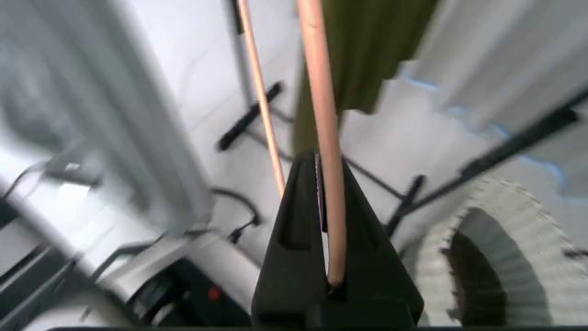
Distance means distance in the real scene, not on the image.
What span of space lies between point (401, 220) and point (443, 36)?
71.9 centimetres

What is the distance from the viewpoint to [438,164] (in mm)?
1208

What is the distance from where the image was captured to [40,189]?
1103 mm

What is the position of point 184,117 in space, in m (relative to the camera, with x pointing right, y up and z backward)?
(-0.456, 0.208, -1.274)

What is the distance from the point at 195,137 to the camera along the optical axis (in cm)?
123.9

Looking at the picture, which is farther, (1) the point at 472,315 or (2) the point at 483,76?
(2) the point at 483,76

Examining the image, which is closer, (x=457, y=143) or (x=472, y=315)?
(x=472, y=315)

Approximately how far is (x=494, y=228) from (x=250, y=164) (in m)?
0.851

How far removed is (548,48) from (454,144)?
45.3 centimetres

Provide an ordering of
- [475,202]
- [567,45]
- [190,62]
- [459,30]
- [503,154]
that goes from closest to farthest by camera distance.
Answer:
[503,154] → [475,202] → [567,45] → [459,30] → [190,62]

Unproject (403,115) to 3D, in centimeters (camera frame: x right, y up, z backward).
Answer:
(49.4, 21.9, -129.3)

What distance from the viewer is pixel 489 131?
125.8 cm

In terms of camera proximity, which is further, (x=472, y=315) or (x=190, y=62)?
(x=190, y=62)

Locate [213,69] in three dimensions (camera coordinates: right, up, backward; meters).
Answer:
(-0.355, 0.444, -1.369)

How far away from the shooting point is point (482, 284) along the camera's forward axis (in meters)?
0.929

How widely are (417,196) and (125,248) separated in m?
1.090

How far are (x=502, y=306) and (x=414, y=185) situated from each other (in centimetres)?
46.8

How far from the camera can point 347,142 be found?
124.0cm

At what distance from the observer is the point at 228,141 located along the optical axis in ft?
3.925

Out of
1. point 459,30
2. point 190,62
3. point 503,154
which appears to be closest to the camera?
point 503,154

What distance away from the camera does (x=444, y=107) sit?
1264 millimetres

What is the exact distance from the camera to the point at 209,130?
125.4 cm

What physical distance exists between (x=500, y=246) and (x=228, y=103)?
1114mm
